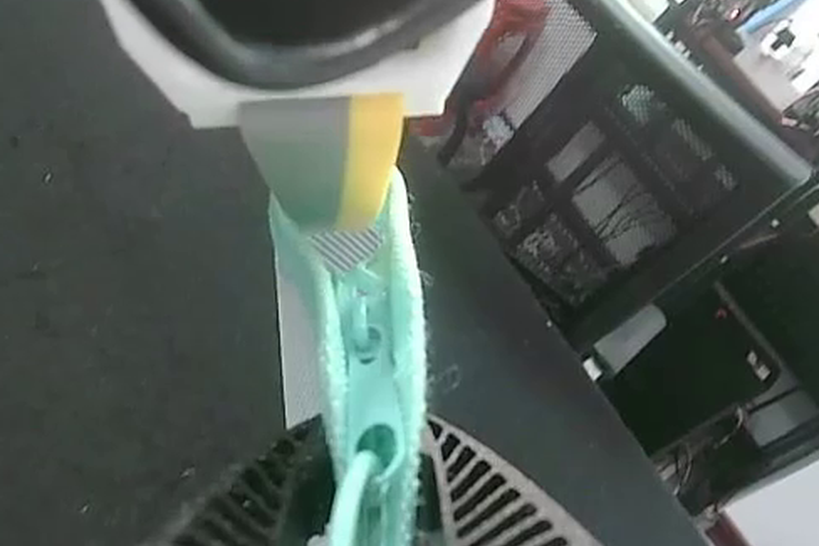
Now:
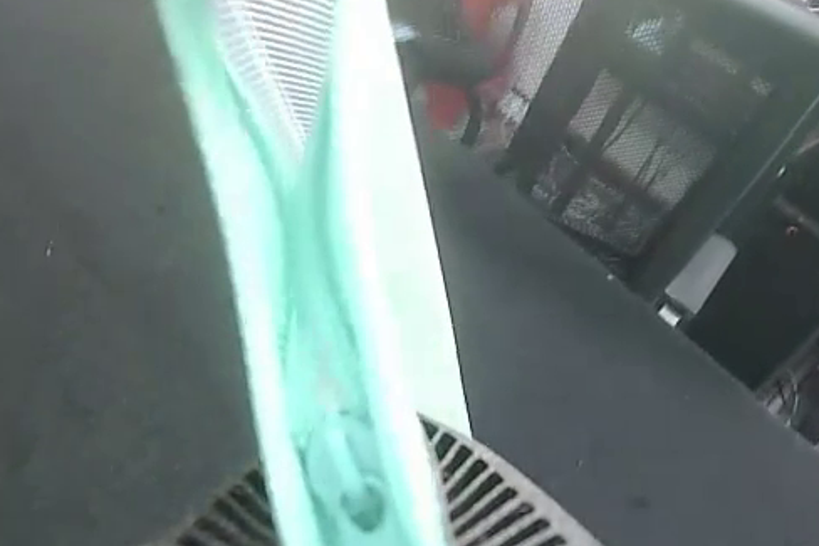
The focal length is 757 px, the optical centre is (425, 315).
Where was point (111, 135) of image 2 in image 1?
[122, 68]
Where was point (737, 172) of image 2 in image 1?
[685, 250]
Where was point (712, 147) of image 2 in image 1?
[669, 222]
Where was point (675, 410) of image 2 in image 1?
[581, 451]
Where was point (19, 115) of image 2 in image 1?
[37, 25]
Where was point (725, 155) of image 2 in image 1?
[678, 233]
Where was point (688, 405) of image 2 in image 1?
[594, 449]
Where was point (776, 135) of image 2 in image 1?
[726, 226]
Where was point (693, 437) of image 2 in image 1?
[592, 478]
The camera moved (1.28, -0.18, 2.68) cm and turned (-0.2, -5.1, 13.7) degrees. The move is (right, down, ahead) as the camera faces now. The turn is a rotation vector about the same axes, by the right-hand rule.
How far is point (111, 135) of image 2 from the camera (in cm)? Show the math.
Match in image 1: (122, 68)
Lens distortion: small
With the camera's turn undone = (122, 68) rotated by (0.2, 5.1, -13.7) degrees = (149, 142)
Shift in x = 149 - 111 = 38 px
Pixels from centre = 149 - 425 = -276 px
Depth = (focal length * move right - pixels from centre * move ahead) / shift = (757 * 1.28 - (-276) * 2.68) / 38 = (968.96 - (-739.68)) / 38 = 1708.64 / 38 = 45.0 cm
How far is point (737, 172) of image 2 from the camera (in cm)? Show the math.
Match in image 1: (685, 250)
Lens distortion: small
With the camera's turn undone = (685, 250) rotated by (0.2, 5.1, -13.7) degrees = (738, 175)
Shift in y = 175 - 172 = 3 px, too small to triangulate
Depth: about 59.3 cm
